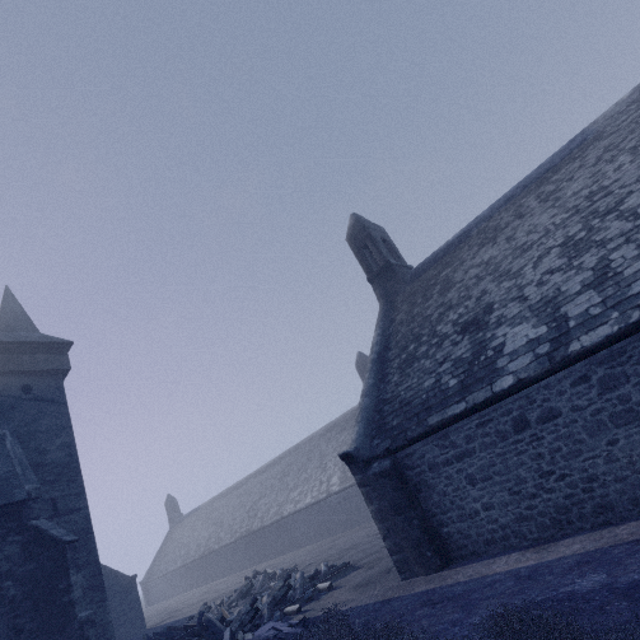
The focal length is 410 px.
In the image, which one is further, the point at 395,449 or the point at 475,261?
the point at 475,261

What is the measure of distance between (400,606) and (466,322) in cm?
706

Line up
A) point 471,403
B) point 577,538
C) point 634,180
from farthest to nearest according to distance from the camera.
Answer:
point 634,180
point 471,403
point 577,538

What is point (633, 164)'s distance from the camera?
34.6 feet

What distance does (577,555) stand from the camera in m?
6.77

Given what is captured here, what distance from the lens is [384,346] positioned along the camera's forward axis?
14457 millimetres

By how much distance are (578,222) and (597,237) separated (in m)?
1.11

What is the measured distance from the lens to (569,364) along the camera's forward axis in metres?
7.99

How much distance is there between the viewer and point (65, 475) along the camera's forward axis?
1792 centimetres

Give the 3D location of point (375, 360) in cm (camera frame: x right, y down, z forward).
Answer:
(185, 142, 1392)

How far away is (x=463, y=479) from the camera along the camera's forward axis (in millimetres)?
9240

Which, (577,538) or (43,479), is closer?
(577,538)

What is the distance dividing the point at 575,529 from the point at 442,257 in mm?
10170

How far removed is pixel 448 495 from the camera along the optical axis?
944 centimetres

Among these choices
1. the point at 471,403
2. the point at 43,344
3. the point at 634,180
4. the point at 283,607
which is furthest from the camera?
the point at 43,344

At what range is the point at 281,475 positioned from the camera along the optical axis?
4077 centimetres

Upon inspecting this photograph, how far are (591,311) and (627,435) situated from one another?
7.76 ft

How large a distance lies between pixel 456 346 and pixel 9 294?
24454 mm

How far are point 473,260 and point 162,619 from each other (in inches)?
1201

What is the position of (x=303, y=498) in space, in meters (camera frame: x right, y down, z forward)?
(-1.49, 15.49, 34.29)

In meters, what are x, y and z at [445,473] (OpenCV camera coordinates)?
(2.89, 3.60, 9.51)

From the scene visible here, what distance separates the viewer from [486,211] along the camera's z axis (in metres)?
15.6

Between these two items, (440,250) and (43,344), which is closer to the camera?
(440,250)
